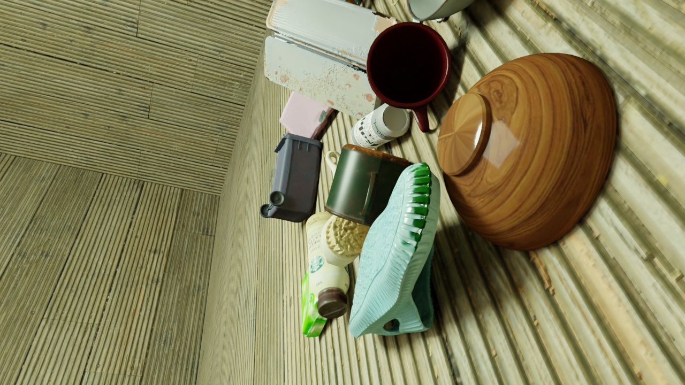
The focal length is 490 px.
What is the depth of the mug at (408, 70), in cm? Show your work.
Edge pixels: (421, 23), (421, 131)
Real size across the line of sight ≈ 12.0 cm
Apparent size = 131 - 23 = 108 px
Depth = focal length * real size / apparent size = 490 * 12.0 / 108 = 54.4 cm
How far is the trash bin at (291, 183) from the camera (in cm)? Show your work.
Edge pixels: (305, 137), (284, 220)
Real size across the line of sight ≈ 16.9 cm
Apparent size = sqrt((305 - 284)^2 + (220 - 137)^2) = 86 px
Depth = focal length * real size / apparent size = 490 * 16.9 / 86 = 96.3 cm
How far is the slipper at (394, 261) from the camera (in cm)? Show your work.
Edge pixels: (406, 167), (396, 334)
Real size across the line of sight ≈ 15.8 cm
Apparent size = sqrt((406 - 396)^2 + (334 - 167)^2) = 167 px
Depth = focal length * real size / apparent size = 490 * 15.8 / 167 = 46.4 cm
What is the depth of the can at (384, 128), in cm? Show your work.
Edge pixels: (351, 140), (409, 111)
Real size across the line of sight ≈ 8.4 cm
Apparent size = sqrt((409 - 351)^2 + (140 - 111)^2) = 65 px
Depth = focal length * real size / apparent size = 490 * 8.4 / 65 = 63.3 cm
